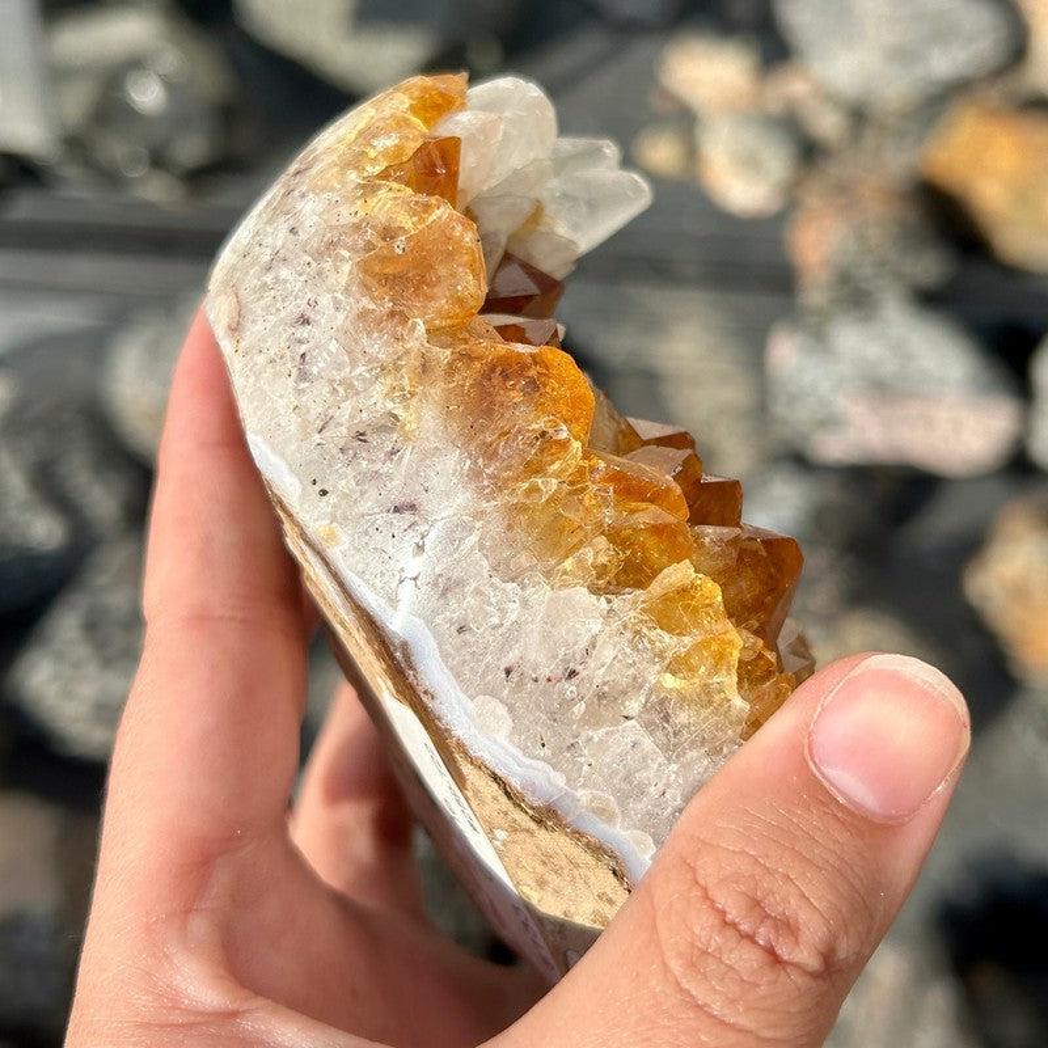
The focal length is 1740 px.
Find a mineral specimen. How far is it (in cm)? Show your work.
Location: (495, 502)
Edge pixels: (358, 109), (626, 888)
Span in pixels = √((626 - 358)² + (888 - 109)²) = 824 px
Physical span ≈ 9.2 cm
Distance from the camera = focal length · physical span / span in pixels = 1740 · 9.2 / 824 = 19.4 cm
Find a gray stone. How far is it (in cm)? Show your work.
Location: (891, 392)
Edge pixels: (765, 360), (1022, 421)
Span in pixels = √((1022 - 765)² + (421 - 360)²) = 264 px
Physical span ≈ 6.8 cm
Distance from the camera = focal length · physical span / span in pixels = 1740 · 6.8 / 264 = 44.8 cm
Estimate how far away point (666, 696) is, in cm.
19.0
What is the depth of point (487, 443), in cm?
19.0
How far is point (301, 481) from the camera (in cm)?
19.5
